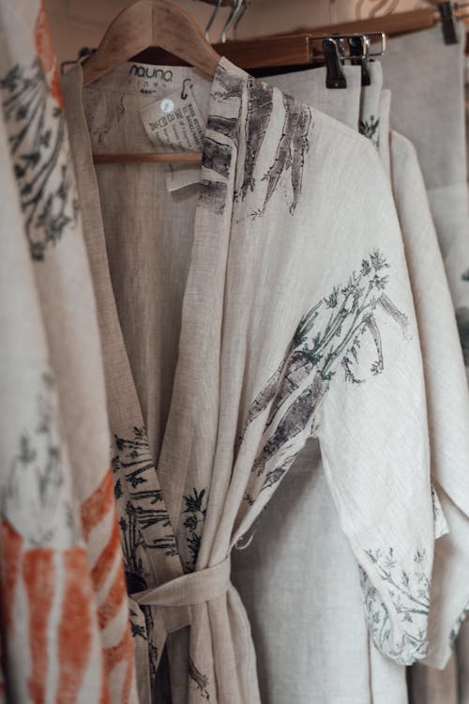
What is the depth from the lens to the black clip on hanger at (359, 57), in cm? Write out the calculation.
Edge pixels: (361, 35), (362, 86)
Real size parallel to the image plane ≈ 5.3 cm
Size in the image = √((362 − 361)² + (86 − 35)²) = 51 px
Focal length ≈ 670 px
Distance = focal length × real size / size in the image = 670 × 5.3 / 51 = 69.6 cm
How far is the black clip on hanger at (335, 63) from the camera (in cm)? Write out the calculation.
Edge pixels: (332, 37), (336, 89)
Real size parallel to the image plane ≈ 5.2 cm
Size in the image = √((336 − 332)² + (89 − 37)²) = 52 px
Distance = focal length × real size / size in the image = 670 × 5.2 / 52 = 67.0 cm
